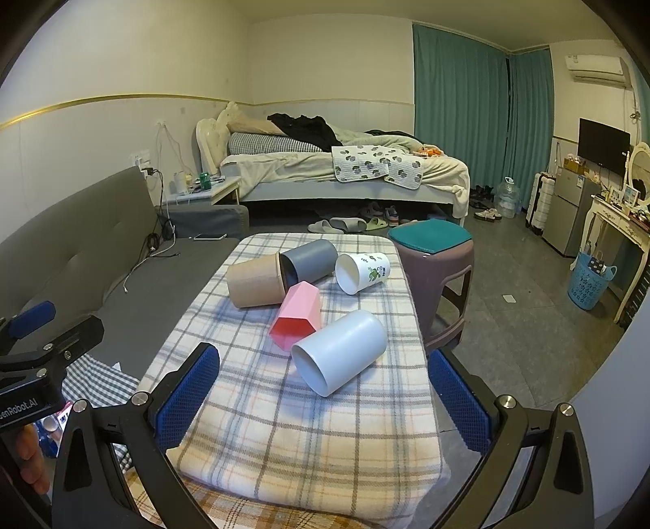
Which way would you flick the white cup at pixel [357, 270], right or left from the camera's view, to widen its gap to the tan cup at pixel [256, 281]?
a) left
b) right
b

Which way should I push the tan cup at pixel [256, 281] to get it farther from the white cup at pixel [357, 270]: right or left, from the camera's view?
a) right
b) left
b

